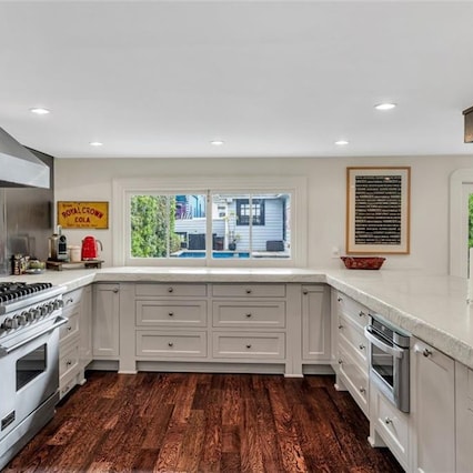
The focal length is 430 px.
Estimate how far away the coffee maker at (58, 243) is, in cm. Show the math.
Opposite edges: (59, 225), (59, 261)
Actual size ≈ 36.8 cm
Size in the image = 261 - 225 = 36 px
Distance = focal length × actual size / size in the image = 430 × 36.8 / 36 = 439.6 cm
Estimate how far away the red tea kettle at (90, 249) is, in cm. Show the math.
Opposite edges: (92, 235), (92, 260)
Actual size ≈ 26.0 cm
Size in the image = 260 - 235 = 25 px
Distance = focal length × actual size / size in the image = 430 × 26.0 / 25 = 447.2 cm
